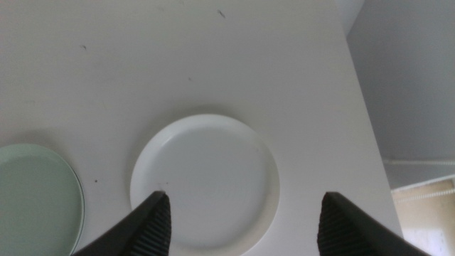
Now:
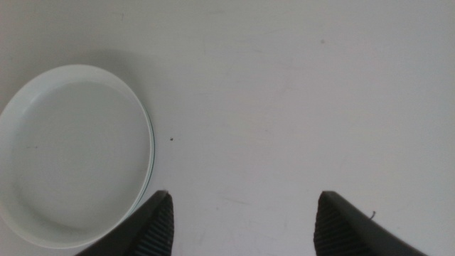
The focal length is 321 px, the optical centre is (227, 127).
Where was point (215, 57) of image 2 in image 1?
[115, 109]
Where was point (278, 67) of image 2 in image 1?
[165, 103]
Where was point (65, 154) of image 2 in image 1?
[9, 223]
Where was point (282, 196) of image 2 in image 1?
[192, 196]
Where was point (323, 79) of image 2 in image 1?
[199, 102]
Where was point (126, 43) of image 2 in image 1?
[41, 118]
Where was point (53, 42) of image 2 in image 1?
out of view
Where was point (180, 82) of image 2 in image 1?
[92, 136]
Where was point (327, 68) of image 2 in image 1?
[199, 94]
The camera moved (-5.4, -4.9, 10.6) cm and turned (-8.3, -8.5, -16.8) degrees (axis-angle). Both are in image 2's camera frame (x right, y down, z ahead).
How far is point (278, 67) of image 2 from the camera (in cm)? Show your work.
Same point in image 1: (165, 103)
Lens distortion: small
With the camera's turn undone = (165, 103) rotated by (8.3, 8.5, 16.8) degrees = (228, 46)
Disparity in x = 228 − 278 = -50 px
Pixels from centre = 228 − 227 = 1 px
Depth = (focal length × move right − pixels from centre × move ahead) / disparity = (321 × (-5.4) − 1 × 10.6) / (-50) = (-1733.4 − 10.6) / (-50) = -1744 / (-50) = 34.9 cm
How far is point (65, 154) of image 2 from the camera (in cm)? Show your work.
Same point in image 1: (9, 223)
Lens distortion: small
With the camera's turn undone = (9, 223) rotated by (8.3, 8.5, 16.8) degrees = (66, 116)
Disparity in y = 116 − 154 = -38 px
Pixels from centre = 116 − 127 = -11 px
Depth = (focal length × move down − pixels from centre × move ahead) / disparity = (321 × (-4.9) − (-11) × 10.6) / (-38) = (-1572.9 − (-116.6)) / (-38) = -1456.3 / (-38) = 38.3 cm
